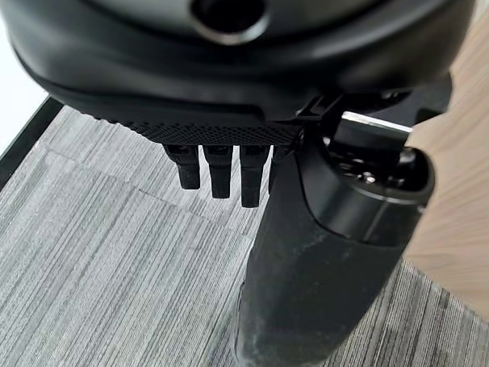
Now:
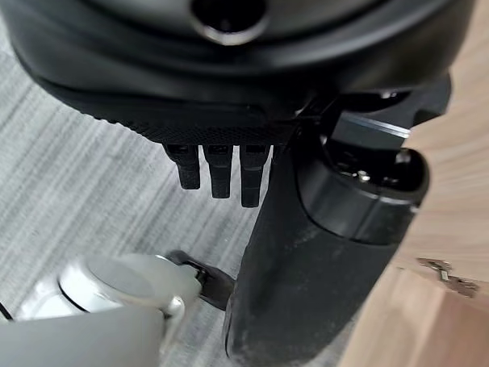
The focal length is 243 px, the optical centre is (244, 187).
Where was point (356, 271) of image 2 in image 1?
on the gripper
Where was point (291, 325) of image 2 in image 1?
on the gripper
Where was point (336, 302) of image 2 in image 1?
on the gripper
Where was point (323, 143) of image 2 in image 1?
on the gripper
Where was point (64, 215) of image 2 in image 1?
[162, 314]
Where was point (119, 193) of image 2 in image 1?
[209, 286]
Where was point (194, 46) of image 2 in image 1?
on the gripper
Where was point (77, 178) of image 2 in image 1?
[172, 274]
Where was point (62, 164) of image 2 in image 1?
[159, 261]
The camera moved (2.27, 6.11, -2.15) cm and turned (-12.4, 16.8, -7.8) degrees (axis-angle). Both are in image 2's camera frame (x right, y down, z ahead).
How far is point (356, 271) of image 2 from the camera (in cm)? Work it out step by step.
Same point in image 1: it moves with the camera, so can't triangulate
Estimated depth: about 6.0 cm
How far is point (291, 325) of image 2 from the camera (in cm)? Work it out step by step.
Same point in image 1: it moves with the camera, so can't triangulate
Estimated depth: about 7.4 cm
